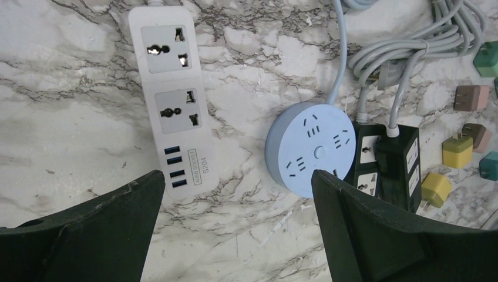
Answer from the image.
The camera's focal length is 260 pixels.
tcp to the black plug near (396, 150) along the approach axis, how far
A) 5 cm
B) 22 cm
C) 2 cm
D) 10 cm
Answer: D)
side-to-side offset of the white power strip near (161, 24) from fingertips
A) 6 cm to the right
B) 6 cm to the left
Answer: B)
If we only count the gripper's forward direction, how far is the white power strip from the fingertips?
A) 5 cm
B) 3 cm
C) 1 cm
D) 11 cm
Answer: D)
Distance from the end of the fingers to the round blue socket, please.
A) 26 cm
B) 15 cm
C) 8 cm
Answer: B)
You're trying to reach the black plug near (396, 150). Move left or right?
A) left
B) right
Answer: B)
